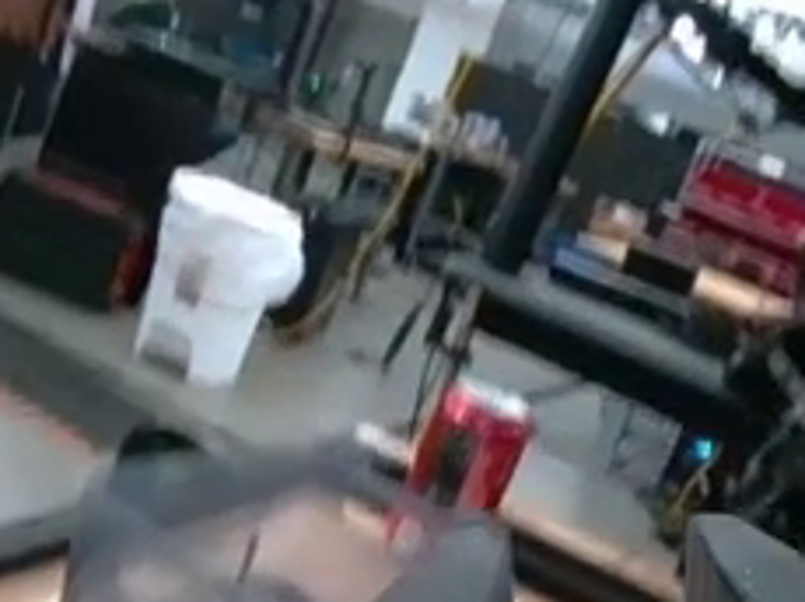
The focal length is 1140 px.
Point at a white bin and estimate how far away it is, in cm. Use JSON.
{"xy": [229, 246], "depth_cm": 387.2}
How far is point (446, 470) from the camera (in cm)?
74.7
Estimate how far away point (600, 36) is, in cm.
121.3
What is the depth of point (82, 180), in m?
4.411
